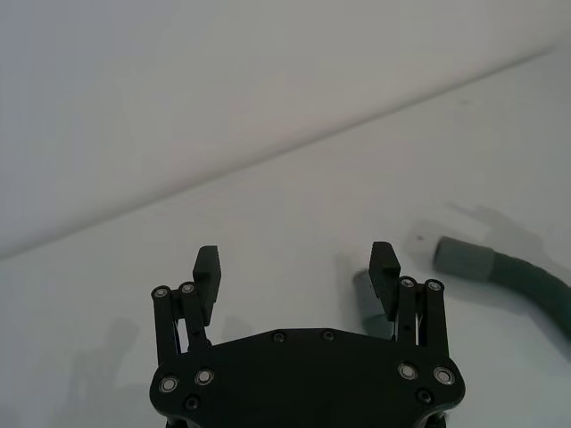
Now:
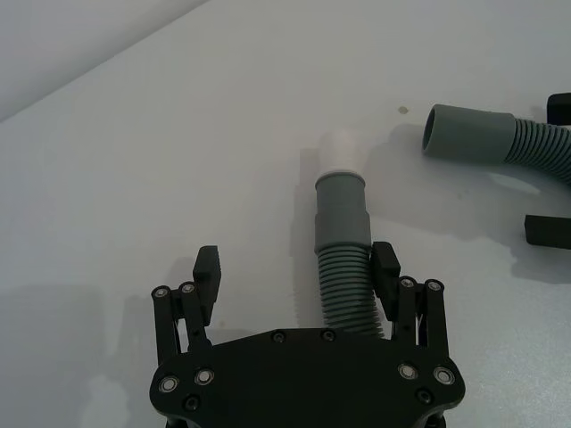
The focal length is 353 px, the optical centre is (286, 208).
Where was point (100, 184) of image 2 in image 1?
[254, 269]
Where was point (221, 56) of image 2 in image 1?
[330, 204]
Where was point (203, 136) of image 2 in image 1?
[318, 251]
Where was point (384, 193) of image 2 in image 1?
hidden
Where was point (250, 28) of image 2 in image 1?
[349, 189]
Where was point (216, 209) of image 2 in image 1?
[326, 296]
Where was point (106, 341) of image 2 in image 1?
hidden
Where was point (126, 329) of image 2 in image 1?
hidden
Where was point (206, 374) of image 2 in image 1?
on the gripper
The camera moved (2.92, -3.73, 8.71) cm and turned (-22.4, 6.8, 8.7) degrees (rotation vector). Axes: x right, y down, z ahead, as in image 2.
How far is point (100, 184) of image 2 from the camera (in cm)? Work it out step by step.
In image 1: (254, 269)
Lens distortion: small
With the camera's turn undone = (254, 269) rotated by (22.4, -6.8, -8.7) degrees = (210, 137)
Disparity in x = 210 - 100 = 110 px
Pixels from centre = 210 - 286 = -76 px
Depth = (focal length × move right - pixels from centre × move ahead) / disparity = (353 × 2.92 - (-76) × 8.71) / 110 = (1030.76 - (-661.96)) / 110 = 1692.72 / 110 = 15.4 cm
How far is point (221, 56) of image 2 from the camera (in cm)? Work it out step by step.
In image 1: (330, 204)
Lens distortion: small
With the camera's turn undone = (330, 204) rotated by (22.4, -6.8, -8.7) degrees = (277, 55)
Disparity in x = 277 - 221 = 56 px
Pixels from centre = 277 - 286 = -9 px
Depth = (focal length × move right - pixels from centre × move ahead) / disparity = (353 × 2.92 - (-9) × 8.71) / 56 = (1030.76 - (-78.39)) / 56 = 1109.15 / 56 = 19.8 cm
